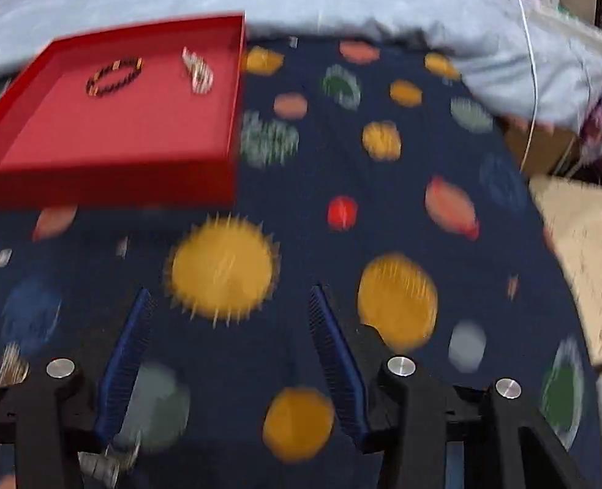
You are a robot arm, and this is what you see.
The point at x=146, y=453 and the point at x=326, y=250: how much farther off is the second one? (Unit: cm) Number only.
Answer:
7.8
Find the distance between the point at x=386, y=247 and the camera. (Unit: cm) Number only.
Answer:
24.6
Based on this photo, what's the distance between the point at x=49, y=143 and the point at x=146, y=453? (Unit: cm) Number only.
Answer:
29.1
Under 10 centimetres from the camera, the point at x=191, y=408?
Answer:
nope
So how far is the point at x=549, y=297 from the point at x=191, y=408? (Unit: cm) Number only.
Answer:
24.3
